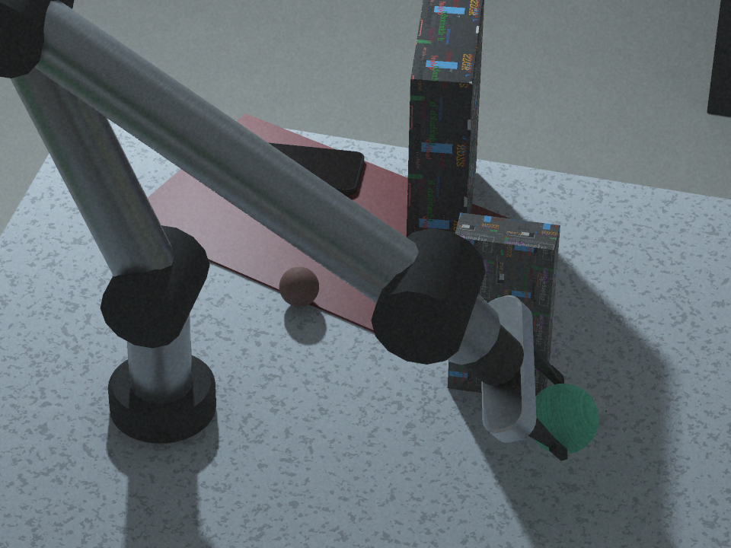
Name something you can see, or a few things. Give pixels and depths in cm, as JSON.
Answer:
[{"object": "box", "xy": [444, 113], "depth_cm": 231.8}]

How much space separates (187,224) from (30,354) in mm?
245

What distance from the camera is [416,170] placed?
93.16 inches

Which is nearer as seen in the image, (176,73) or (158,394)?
(158,394)

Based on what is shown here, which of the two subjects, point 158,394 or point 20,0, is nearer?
point 20,0

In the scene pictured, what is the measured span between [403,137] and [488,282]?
1626mm

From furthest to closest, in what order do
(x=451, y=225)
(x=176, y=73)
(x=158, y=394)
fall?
(x=176, y=73) > (x=451, y=225) > (x=158, y=394)

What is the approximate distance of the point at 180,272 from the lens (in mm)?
2158

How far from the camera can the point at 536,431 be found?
2090 millimetres

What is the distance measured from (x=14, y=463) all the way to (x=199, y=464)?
0.561 ft

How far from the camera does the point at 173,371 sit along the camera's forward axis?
2217 mm

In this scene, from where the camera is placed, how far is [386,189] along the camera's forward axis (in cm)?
254.1

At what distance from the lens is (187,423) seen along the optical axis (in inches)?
88.03

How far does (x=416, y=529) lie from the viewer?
7.105 ft

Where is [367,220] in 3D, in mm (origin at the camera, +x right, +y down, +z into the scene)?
(2, -44, 1969)

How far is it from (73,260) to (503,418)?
59.7cm

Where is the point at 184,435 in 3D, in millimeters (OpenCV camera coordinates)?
(-168, 151, 2243)

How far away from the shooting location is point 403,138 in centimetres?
382.3
